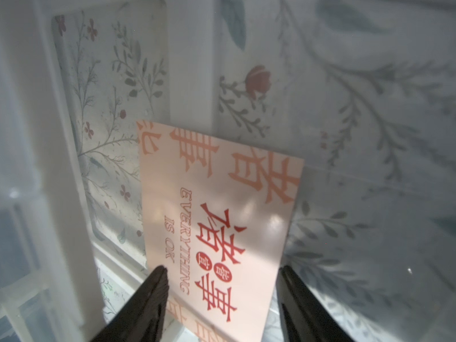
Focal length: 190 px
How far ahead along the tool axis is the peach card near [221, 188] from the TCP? 0.025 m in the pointing direction.
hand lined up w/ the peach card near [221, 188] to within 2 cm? no
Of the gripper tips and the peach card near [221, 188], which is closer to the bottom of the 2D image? The gripper tips are closer to the bottom edge than the peach card near [221, 188].
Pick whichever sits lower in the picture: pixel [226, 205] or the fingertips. The fingertips are lower in the picture.
